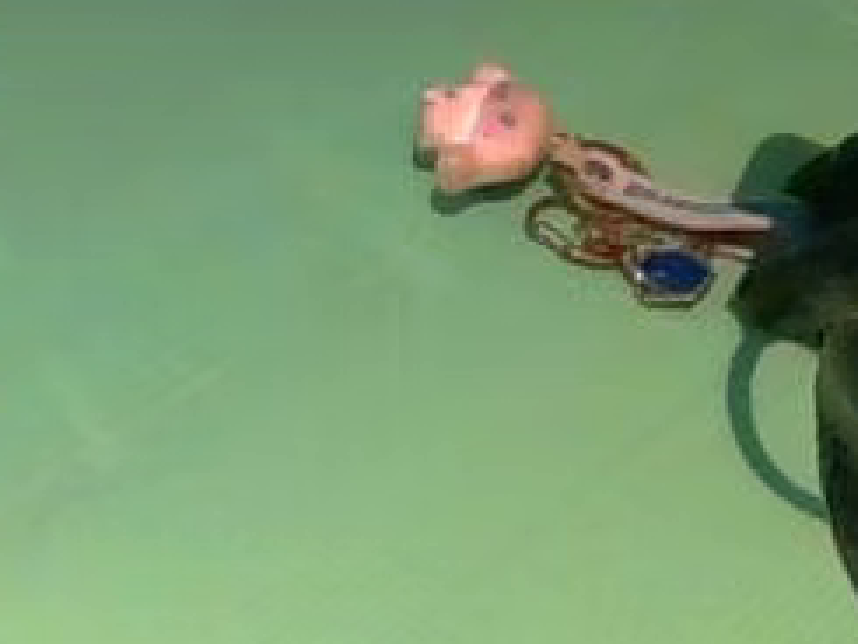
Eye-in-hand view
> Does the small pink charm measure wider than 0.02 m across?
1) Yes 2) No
1
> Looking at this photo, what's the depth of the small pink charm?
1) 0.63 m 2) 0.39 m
2
